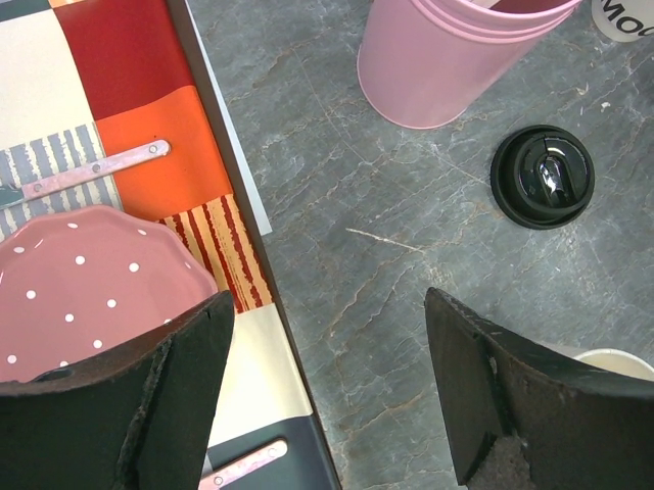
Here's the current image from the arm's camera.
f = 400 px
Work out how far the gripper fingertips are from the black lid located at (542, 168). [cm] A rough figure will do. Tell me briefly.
Roughly 26 centimeters.
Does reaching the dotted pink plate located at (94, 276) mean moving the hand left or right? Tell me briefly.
My answer: left.
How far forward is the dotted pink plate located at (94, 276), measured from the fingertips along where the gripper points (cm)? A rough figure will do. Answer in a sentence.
It's 10 centimeters.
